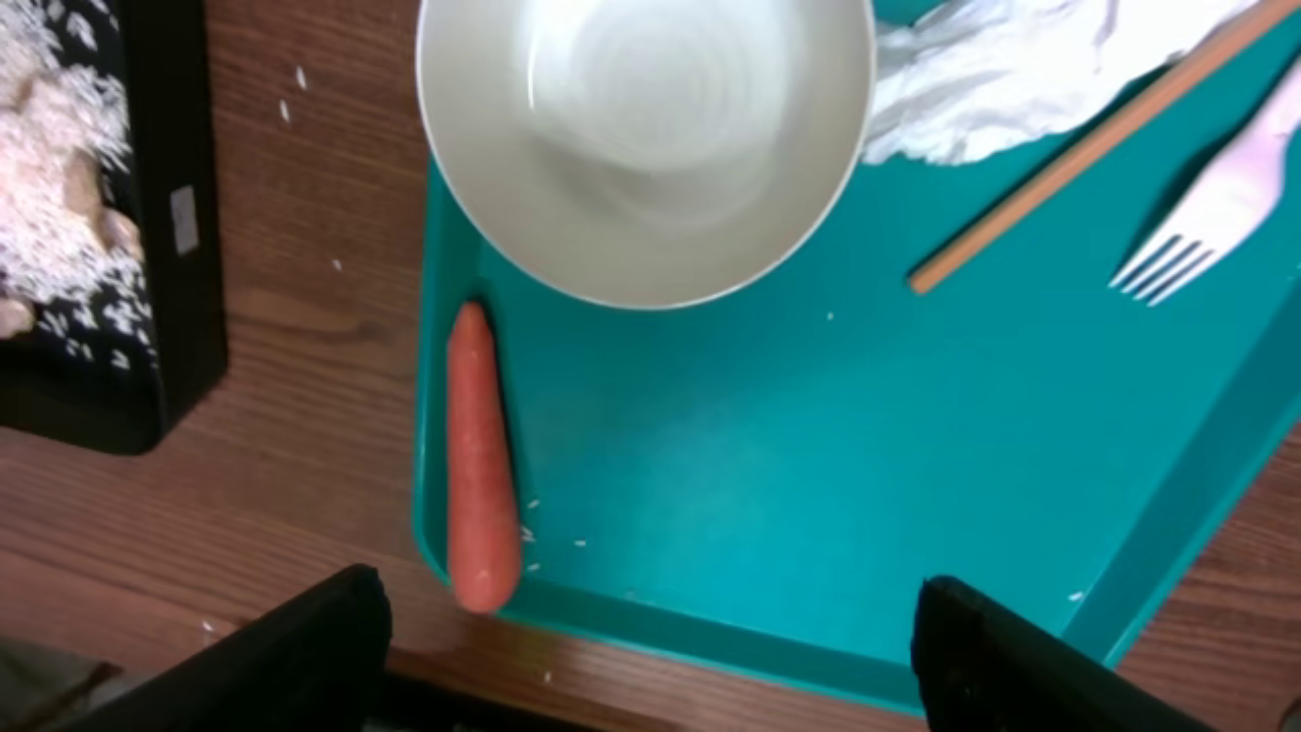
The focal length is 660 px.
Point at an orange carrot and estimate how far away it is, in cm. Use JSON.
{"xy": [482, 458], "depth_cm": 25.8}
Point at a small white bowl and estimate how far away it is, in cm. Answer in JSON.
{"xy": [649, 141], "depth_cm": 21.5}
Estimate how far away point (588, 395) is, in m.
0.26
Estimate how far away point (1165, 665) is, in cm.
29.2
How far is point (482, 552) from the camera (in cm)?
26.8
